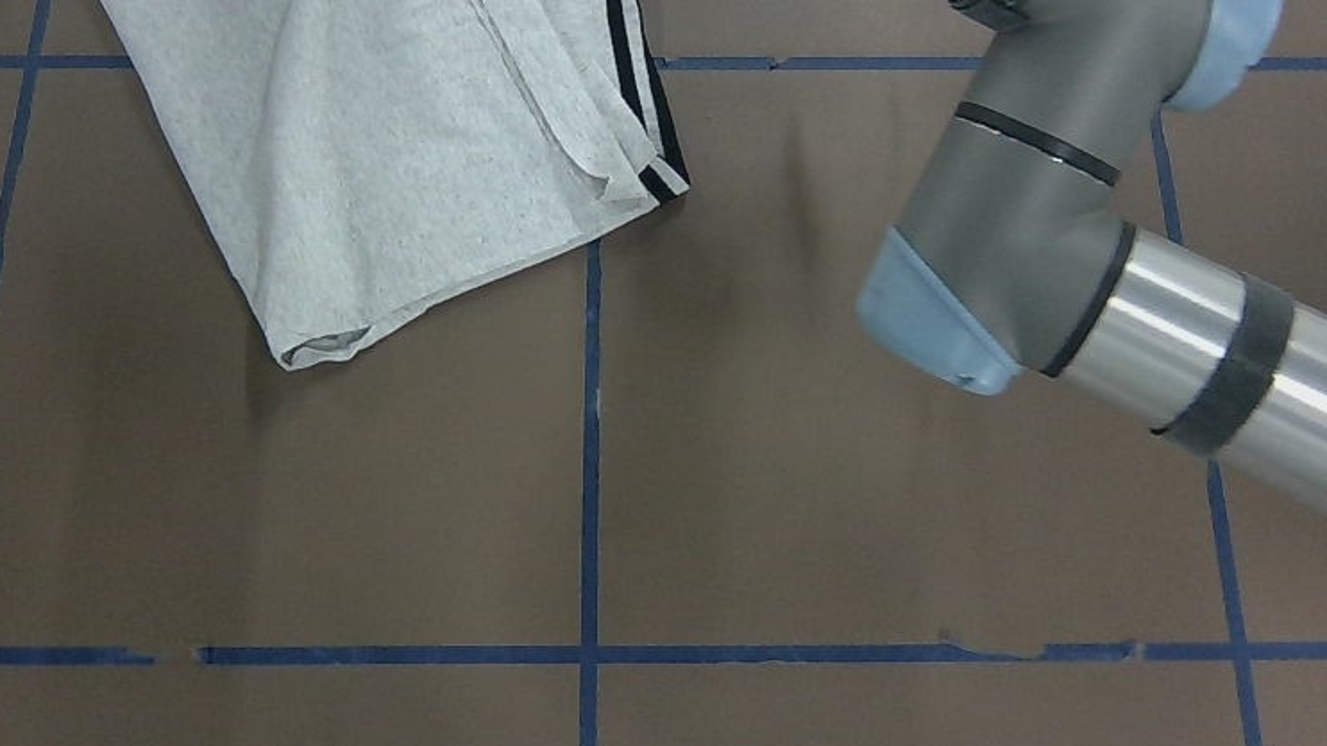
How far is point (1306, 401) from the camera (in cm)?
49.3
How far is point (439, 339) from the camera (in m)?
0.824
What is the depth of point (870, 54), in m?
0.902
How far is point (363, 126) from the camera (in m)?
0.870
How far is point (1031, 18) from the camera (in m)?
0.527
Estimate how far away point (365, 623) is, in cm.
76.0
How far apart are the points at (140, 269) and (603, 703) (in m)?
0.413
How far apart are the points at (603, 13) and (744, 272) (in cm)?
21.5
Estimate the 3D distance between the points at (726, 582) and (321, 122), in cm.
40.8
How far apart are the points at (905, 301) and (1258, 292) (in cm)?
14.1
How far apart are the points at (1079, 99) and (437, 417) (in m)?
0.460
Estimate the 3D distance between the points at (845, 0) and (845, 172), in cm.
14.0
